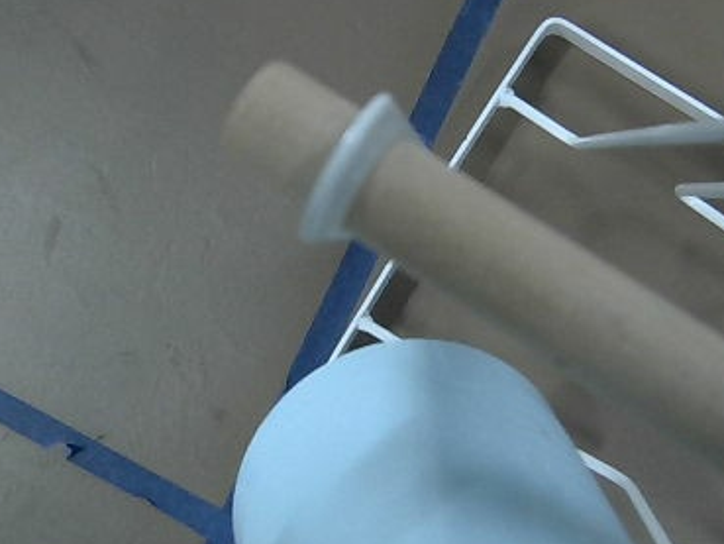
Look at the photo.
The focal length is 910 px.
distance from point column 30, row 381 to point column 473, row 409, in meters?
0.183 m
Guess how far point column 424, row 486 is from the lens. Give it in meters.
0.144 m
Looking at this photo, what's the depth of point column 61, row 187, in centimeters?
29.4 cm
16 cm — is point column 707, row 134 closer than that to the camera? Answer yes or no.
No
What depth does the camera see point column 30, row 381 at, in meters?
0.297 m
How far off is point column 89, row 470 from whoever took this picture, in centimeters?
29.5 cm
